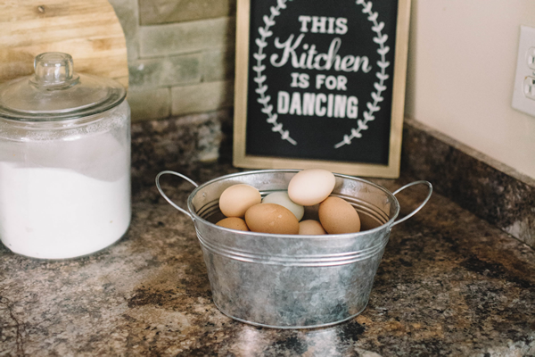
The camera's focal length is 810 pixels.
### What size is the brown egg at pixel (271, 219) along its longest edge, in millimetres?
about 56mm

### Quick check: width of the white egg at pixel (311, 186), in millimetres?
about 40mm

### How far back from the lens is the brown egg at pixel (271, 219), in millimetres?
about 848mm

